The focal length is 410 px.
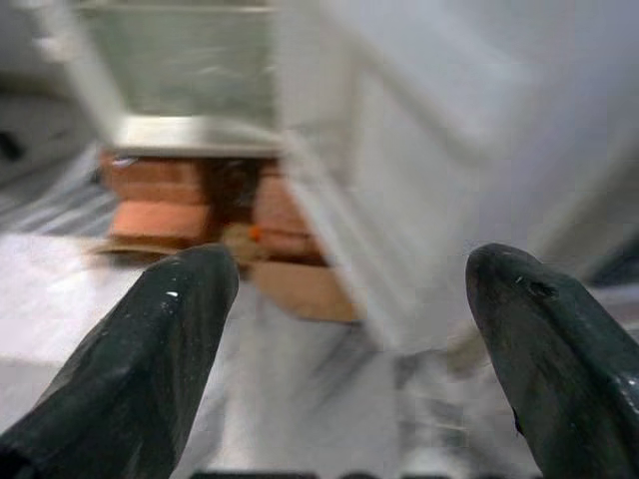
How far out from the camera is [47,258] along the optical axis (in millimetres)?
930

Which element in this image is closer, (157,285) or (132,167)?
(157,285)

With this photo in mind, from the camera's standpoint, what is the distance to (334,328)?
898mm

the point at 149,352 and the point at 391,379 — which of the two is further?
the point at 391,379

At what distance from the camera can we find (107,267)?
92.6cm

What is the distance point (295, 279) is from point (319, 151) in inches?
14.25

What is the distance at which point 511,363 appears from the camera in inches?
3.14

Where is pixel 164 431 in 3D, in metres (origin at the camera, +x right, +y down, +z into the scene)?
(-0.025, 0.031, 0.066)

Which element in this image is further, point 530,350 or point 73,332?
point 73,332

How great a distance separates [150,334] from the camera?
0.198 ft

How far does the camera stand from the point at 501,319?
0.277 ft

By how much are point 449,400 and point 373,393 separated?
15.9cm

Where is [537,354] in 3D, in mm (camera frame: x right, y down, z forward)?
(39, 20, 70)

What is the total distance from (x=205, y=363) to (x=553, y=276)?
0.07m

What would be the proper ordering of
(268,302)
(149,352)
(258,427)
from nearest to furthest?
(149,352) → (258,427) → (268,302)

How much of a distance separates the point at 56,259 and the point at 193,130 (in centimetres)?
44.6

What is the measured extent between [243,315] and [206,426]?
0.765 ft

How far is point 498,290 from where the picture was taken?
0.280ft

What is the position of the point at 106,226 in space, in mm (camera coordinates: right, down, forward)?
(-513, -43, 988)

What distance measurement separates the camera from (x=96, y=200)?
1030mm

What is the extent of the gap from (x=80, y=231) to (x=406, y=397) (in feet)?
2.78

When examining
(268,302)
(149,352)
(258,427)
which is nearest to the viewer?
(149,352)

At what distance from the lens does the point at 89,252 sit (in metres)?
0.94
